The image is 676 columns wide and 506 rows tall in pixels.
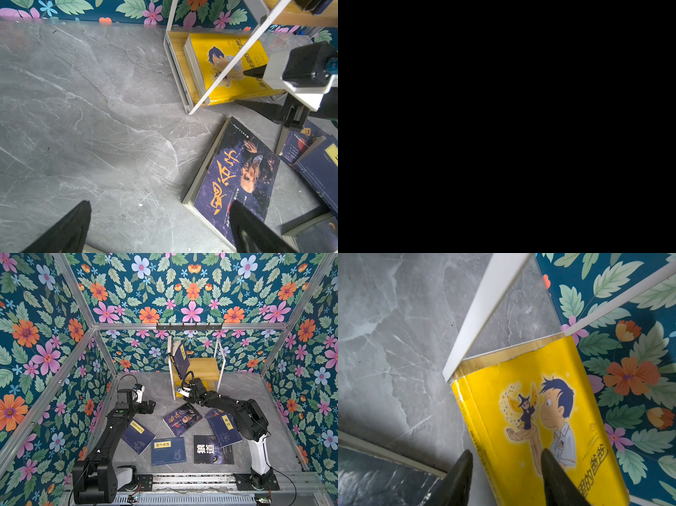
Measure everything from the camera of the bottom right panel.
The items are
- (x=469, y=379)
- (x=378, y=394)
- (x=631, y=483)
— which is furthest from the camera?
(x=631, y=483)

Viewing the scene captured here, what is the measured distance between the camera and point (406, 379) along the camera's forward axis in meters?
0.14

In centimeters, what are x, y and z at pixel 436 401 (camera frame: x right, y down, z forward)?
(-7.7, 2.3, 15.6)

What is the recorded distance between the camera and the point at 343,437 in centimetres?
10.7

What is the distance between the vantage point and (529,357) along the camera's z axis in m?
0.14

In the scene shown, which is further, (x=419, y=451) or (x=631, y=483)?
(x=631, y=483)

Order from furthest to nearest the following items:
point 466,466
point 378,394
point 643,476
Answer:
point 643,476 → point 378,394 → point 466,466

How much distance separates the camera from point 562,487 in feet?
0.21

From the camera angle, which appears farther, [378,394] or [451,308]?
[451,308]

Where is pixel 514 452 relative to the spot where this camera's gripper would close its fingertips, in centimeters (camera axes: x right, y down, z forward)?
(0.8, 0.9, 2.4)

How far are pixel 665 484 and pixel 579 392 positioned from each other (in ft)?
1.00

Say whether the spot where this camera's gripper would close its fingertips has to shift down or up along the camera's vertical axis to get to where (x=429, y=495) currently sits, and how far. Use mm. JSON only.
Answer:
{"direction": "down", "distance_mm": 42}

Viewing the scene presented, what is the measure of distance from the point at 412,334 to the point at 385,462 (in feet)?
0.38

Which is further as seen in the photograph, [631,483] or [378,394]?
[631,483]

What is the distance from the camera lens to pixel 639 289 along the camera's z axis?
16.5 cm

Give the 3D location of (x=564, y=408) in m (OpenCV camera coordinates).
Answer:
(0.062, 0.030, 0.155)

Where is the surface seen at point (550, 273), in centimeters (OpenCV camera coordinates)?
(10.3, -23.5, 33.2)

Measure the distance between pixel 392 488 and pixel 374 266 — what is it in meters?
0.20

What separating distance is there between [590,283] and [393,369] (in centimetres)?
35.8

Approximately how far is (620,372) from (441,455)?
13.25 inches

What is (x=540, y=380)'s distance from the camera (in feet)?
0.48

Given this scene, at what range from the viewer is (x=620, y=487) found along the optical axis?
7.10 inches

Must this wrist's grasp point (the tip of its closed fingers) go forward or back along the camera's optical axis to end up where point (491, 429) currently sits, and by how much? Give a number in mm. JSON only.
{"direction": "forward", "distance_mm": 18}

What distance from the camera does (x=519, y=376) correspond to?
0.440 ft

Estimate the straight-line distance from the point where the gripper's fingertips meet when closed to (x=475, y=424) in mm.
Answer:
30

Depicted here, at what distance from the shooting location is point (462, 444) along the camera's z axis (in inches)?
6.38

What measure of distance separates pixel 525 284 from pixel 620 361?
0.23 m
